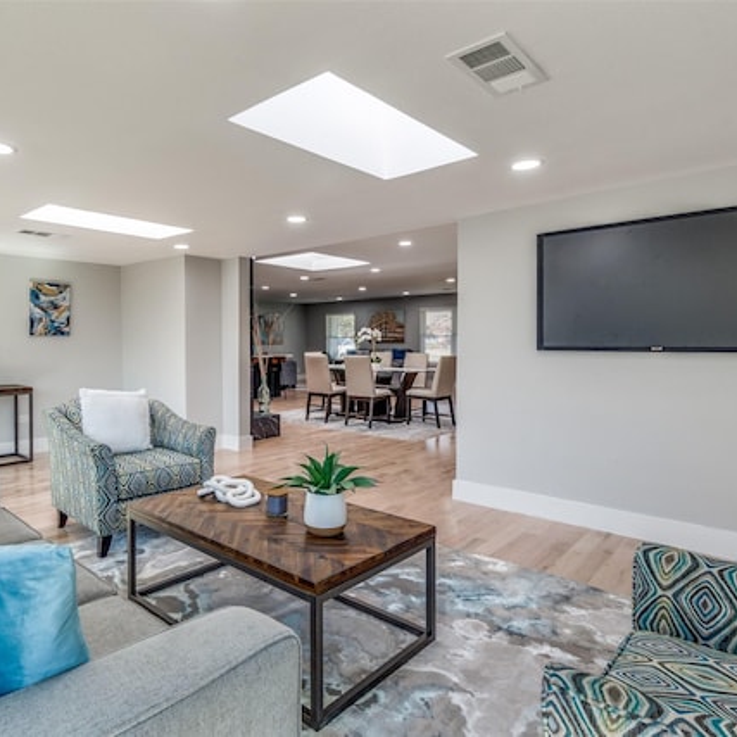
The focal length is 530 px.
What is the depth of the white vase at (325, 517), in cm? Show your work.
Endpoints: (325, 493), (325, 537)
True span ≈ 16.5 cm
Span in the image = 537 - 493 = 44 px
Depth = focal length × true span / span in the image = 530 × 16.5 / 44 = 198.8 cm
